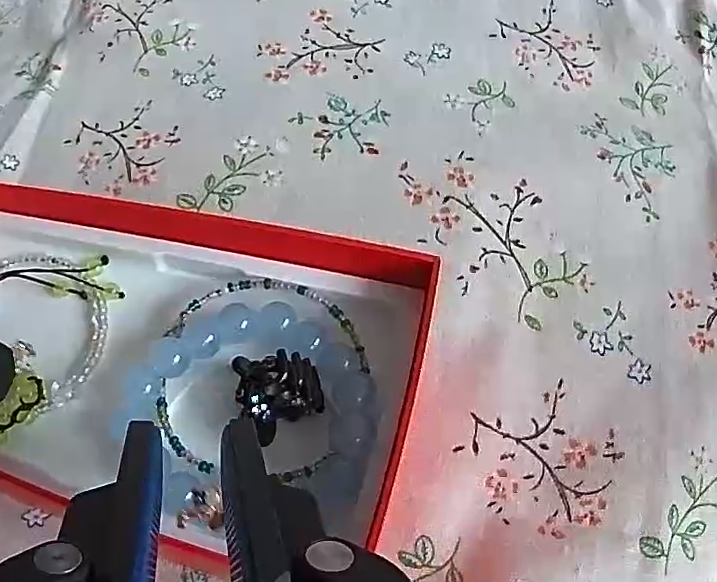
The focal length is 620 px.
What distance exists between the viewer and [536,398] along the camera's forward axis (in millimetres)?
202

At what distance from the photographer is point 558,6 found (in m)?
0.29

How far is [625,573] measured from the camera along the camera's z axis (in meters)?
0.17

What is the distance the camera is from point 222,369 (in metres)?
0.17

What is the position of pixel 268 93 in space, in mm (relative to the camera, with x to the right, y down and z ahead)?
(-39, -90, 271)

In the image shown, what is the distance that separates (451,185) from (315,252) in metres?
0.09

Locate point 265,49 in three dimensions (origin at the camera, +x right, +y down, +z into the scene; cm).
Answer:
(-4.1, -11.8, 28.4)

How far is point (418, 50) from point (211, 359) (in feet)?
0.62

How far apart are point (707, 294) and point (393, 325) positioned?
0.14m

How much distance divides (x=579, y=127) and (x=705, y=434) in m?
0.14

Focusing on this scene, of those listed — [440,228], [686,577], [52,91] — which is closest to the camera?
[686,577]

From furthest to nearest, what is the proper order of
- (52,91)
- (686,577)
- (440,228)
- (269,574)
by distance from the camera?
(52,91) > (440,228) > (686,577) > (269,574)

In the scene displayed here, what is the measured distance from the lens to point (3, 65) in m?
0.30

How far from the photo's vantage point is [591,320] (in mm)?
217

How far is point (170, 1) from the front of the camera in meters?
0.30

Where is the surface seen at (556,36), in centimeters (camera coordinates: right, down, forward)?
(10.6, -12.4, 28.4)

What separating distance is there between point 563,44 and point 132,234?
0.23 meters

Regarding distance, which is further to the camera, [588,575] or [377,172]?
[377,172]

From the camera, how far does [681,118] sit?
0.857ft

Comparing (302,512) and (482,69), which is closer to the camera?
(302,512)

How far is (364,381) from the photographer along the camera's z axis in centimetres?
15.8

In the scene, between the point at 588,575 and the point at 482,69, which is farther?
the point at 482,69

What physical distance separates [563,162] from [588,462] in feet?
0.41
